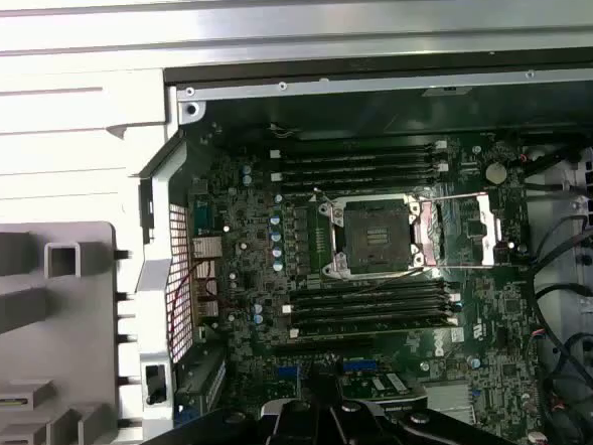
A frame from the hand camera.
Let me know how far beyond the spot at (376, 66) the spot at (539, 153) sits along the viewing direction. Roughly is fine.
0.17 meters
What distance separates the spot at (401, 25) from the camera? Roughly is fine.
0.39 meters
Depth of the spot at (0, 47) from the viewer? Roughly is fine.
0.38 meters
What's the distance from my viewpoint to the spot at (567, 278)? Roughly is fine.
0.38 meters
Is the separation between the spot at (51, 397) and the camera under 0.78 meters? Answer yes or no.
Yes
